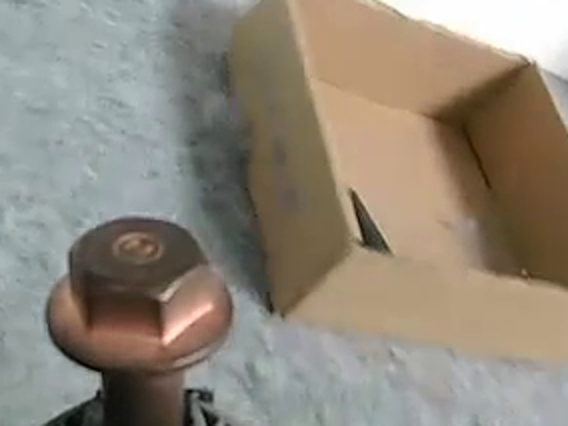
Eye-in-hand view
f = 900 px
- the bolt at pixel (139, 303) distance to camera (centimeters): 10.5
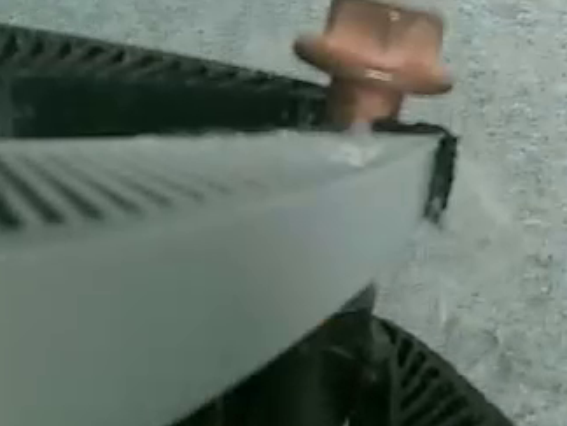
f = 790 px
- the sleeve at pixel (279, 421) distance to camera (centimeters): 11.9
